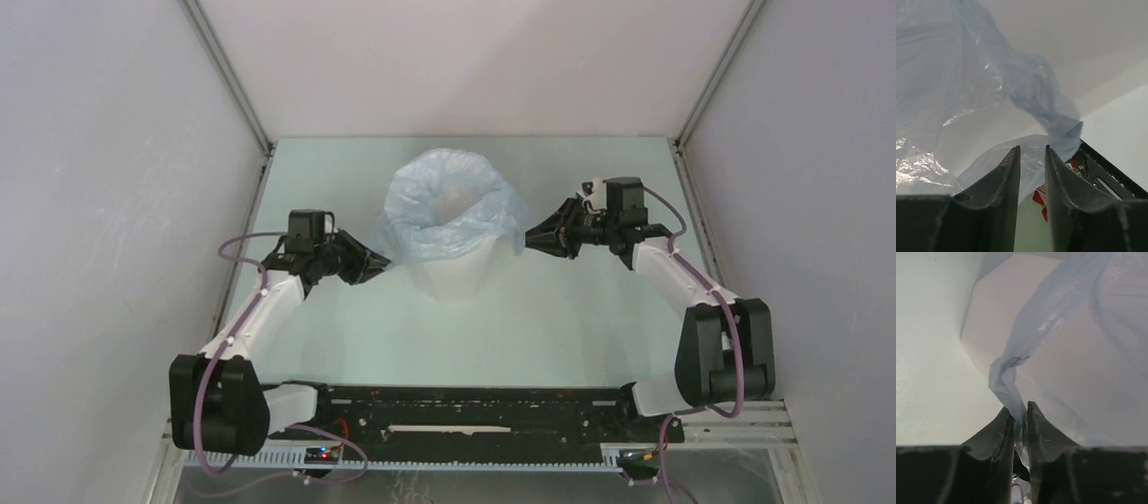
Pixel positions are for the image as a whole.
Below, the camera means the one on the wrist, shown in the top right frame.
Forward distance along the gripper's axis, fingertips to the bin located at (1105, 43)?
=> roughly 0.10 metres
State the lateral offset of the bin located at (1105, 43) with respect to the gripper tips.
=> right: 0.07 metres
